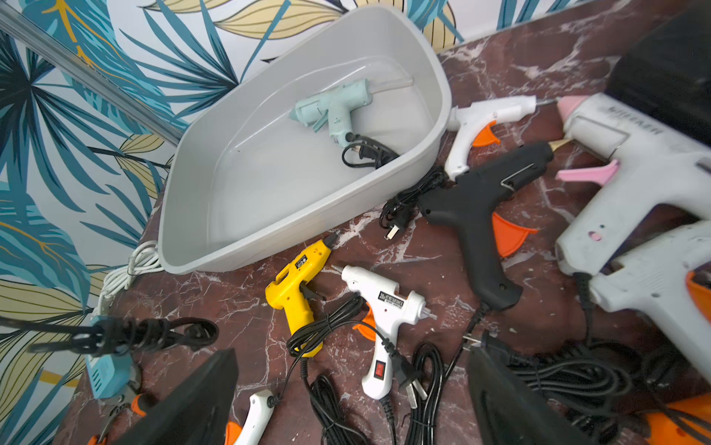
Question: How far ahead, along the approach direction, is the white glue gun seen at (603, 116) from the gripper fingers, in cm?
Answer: about 20.1 cm

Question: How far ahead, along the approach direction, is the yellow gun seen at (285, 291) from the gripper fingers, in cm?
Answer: about 19.9 cm

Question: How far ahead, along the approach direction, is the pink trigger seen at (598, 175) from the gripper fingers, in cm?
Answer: about 17.5 cm

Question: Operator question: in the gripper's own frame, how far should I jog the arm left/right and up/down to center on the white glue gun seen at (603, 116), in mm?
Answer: right by 249 mm, up by 62 mm

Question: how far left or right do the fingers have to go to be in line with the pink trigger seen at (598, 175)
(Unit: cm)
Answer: right by 24.1 cm

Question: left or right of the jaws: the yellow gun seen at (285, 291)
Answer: left

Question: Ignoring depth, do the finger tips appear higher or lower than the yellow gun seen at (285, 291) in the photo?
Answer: lower

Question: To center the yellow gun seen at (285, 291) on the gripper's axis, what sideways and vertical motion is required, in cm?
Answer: left by 8.9 cm, down by 14.4 cm

